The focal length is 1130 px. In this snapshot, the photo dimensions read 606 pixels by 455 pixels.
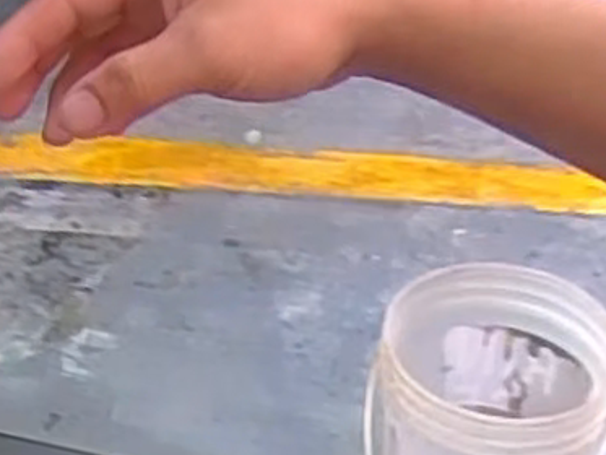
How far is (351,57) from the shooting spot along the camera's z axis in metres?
0.42

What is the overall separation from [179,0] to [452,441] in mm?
1030

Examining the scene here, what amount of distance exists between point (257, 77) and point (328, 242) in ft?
5.37

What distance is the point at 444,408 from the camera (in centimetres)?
131.6

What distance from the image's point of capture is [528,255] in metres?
2.08

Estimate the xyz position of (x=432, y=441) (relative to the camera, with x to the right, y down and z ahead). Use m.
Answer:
(0.157, 0.258, 1.373)

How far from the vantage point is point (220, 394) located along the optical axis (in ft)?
5.83

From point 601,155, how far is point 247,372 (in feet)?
4.63

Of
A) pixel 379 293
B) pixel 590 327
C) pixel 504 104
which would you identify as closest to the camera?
pixel 504 104

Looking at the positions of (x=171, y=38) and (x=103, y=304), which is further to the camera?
(x=103, y=304)

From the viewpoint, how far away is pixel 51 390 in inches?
68.47

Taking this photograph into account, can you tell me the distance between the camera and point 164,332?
1.88m

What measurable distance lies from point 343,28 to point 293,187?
1758 mm

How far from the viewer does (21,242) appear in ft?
6.62

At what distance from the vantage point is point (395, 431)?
1430mm

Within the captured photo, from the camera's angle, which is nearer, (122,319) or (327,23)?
(327,23)

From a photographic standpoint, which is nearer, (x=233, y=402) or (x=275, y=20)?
(x=275, y=20)

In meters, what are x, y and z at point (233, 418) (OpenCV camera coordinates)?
(-0.109, 0.296, 1.749)

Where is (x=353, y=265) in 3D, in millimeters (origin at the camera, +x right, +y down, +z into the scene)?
(88, 67, 2001)

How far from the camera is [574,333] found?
1.49 meters

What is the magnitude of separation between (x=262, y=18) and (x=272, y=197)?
1752 millimetres

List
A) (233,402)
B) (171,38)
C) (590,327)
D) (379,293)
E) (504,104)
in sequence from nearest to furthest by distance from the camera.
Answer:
(171,38)
(504,104)
(590,327)
(233,402)
(379,293)

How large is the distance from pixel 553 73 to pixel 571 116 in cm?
1.8
